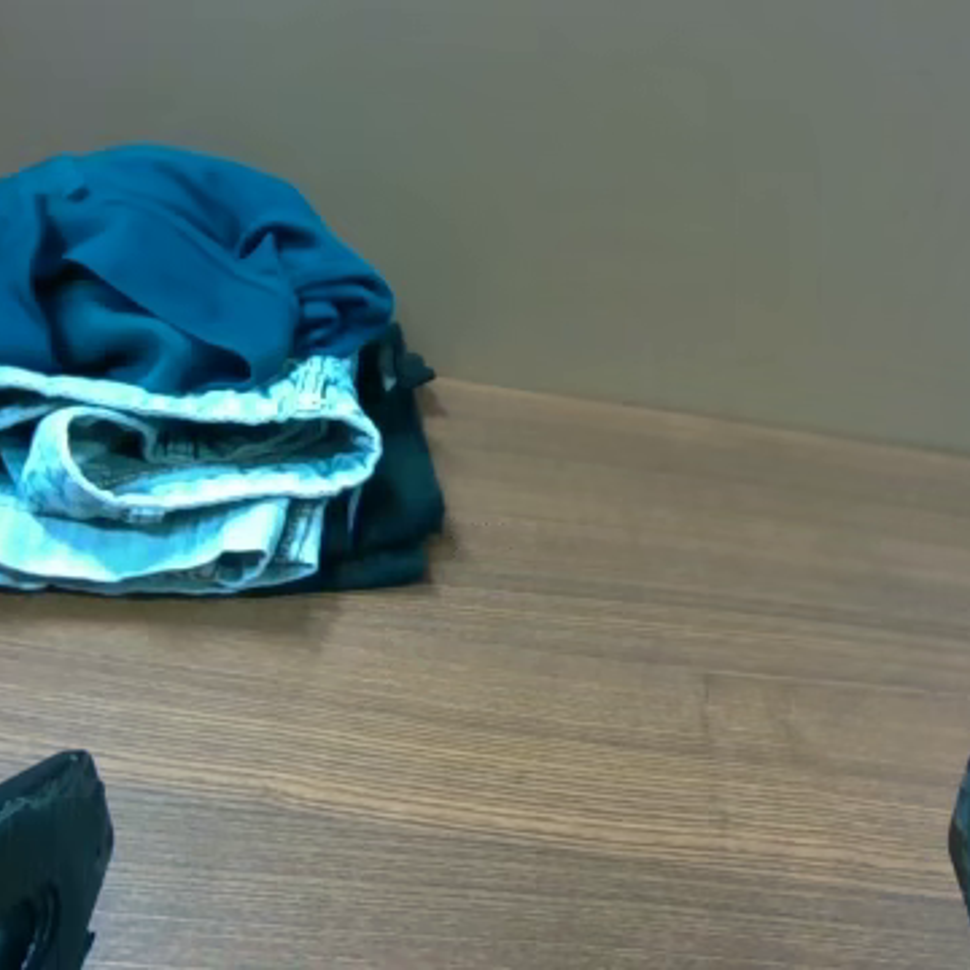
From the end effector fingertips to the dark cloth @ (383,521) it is thirty-three centimetres.
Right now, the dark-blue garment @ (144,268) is thirty-eight centimetres from the gripper tips.
